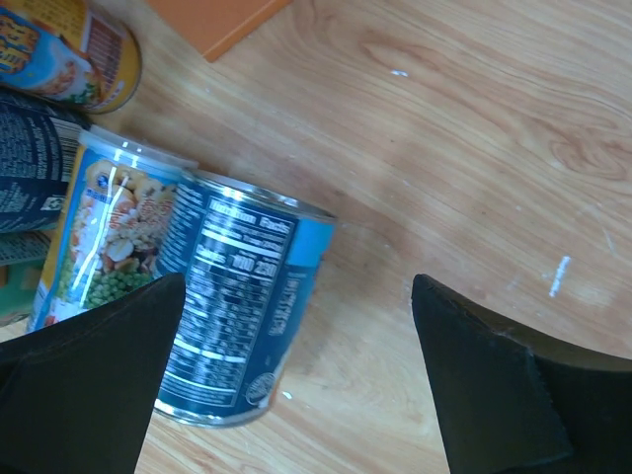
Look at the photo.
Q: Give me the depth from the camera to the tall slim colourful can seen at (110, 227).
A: about 19.5 cm
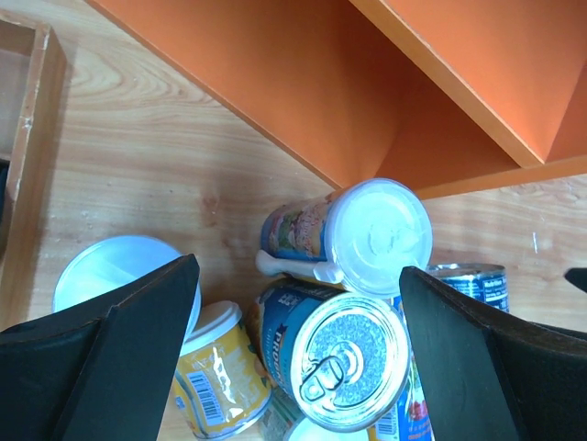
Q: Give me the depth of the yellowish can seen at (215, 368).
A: about 23.2 cm
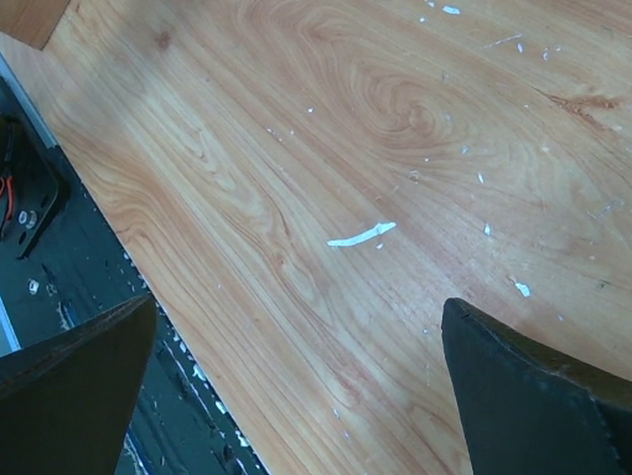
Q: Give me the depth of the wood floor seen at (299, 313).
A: about 22.6 cm
